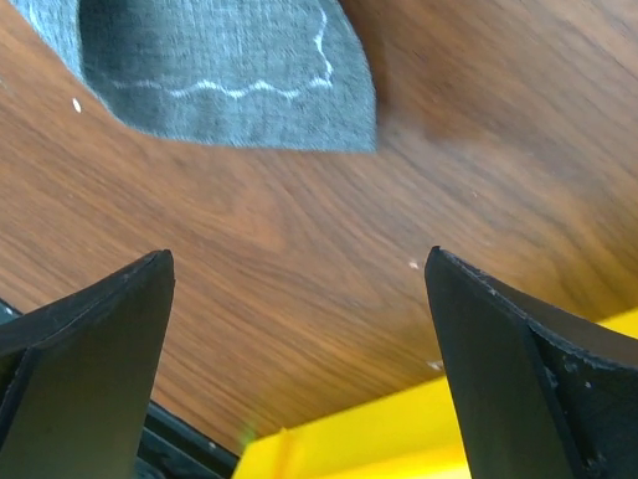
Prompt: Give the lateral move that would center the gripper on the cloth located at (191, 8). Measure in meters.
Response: Left by 0.040 m

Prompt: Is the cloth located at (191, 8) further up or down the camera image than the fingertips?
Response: Up

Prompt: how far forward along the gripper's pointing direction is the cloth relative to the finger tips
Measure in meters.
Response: ~0.089 m

